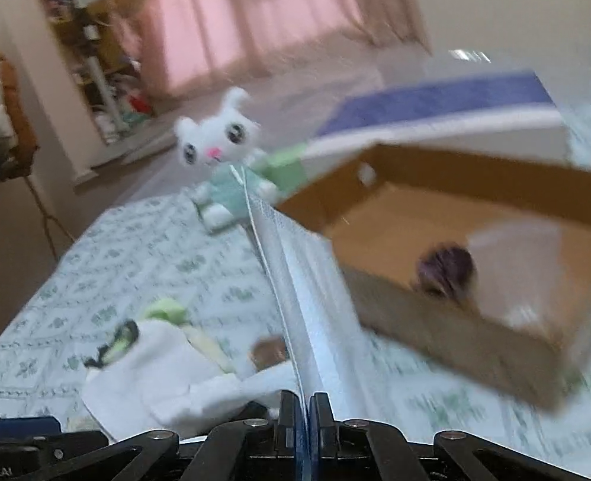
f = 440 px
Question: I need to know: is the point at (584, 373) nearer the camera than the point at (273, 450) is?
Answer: Nope

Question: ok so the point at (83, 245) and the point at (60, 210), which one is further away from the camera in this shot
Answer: It's the point at (60, 210).

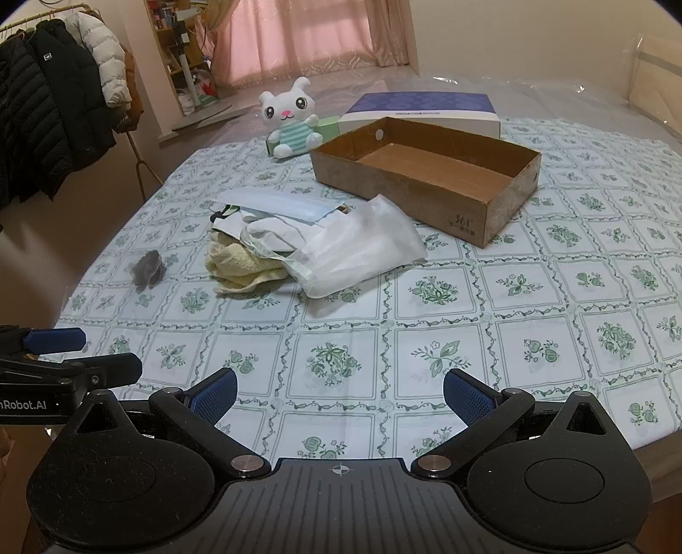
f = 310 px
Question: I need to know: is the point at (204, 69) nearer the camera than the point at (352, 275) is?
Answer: Nope

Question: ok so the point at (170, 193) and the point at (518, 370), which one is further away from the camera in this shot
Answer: It's the point at (170, 193).

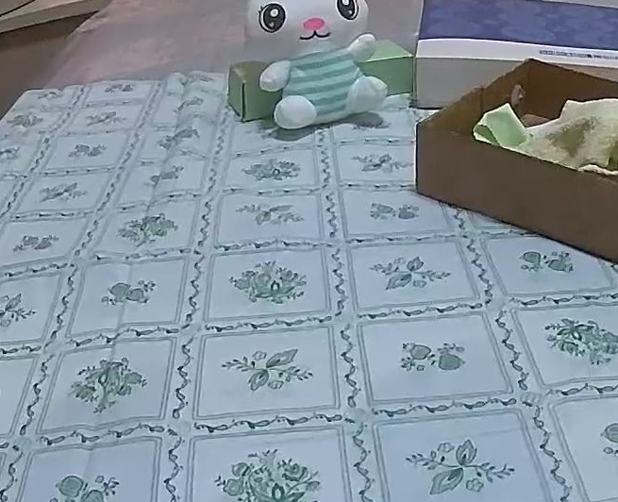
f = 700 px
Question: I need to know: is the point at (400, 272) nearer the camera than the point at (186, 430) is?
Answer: Nope

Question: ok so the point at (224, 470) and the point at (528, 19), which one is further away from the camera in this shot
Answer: It's the point at (528, 19).

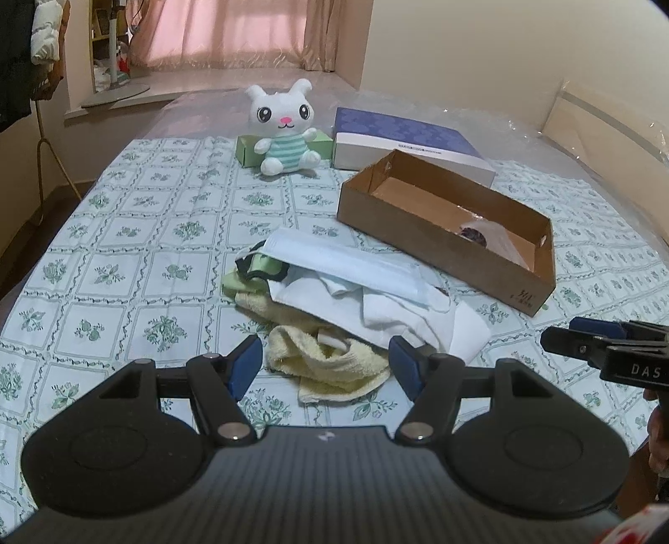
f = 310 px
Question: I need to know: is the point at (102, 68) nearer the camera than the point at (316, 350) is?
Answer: Nope

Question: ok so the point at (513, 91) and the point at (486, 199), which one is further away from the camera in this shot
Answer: It's the point at (513, 91).

